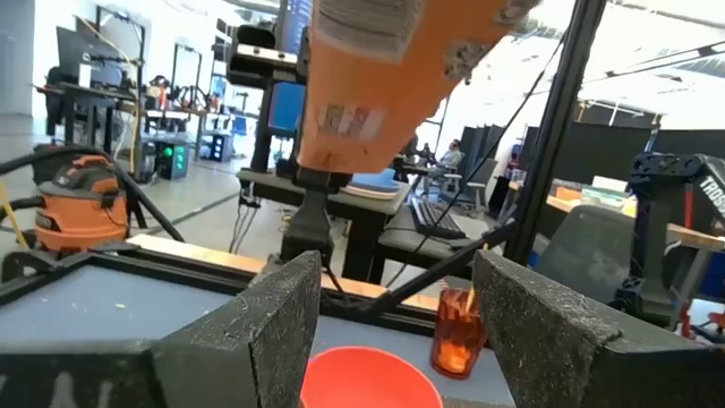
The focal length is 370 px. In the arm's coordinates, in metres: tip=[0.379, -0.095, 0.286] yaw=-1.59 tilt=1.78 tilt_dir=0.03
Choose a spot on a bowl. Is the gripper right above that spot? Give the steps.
Bowl: pixel (368, 383)
Where the gripper would land: (399, 270)
Offset right in the image ~ 0.040 m (as if seen from straight overhead; perspective puts the point's pixel left of the landing spot)
Offset up in the image ~ 0.303 m (as if seen from straight overhead; perspective puts the point's pixel below the landing spot)
Image right, in the arm's axes = (cos(yaw), sin(yaw)) = (cos(-1.59), sin(-1.59)) = (-0.019, -1.000)
Image up, in the arm's axes = (-sin(yaw), cos(yaw)) = (1.000, -0.019)
Move = offset right * image right + offset up * image up = 0.040 * (-0.019, -1.000) + 0.303 * (1.000, -0.019) = (0.302, -0.046) m
Goal = tip + move = (0.379, -0.095) + (0.302, -0.046) = (0.681, -0.141) m
Length of the move = sqrt(0.302**2 + (-0.046)**2) = 0.305 m
Lined up (within 0.02 m)? 0.305 >= 0.02, so no
